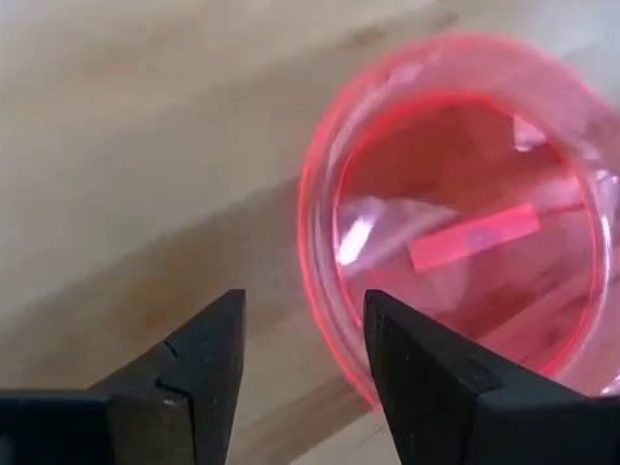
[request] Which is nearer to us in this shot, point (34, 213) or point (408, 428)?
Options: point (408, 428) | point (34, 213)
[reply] point (408, 428)
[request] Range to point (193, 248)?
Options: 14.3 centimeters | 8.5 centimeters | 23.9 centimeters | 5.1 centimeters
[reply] 14.3 centimeters
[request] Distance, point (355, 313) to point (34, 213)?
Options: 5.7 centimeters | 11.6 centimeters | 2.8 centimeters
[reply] 11.6 centimeters
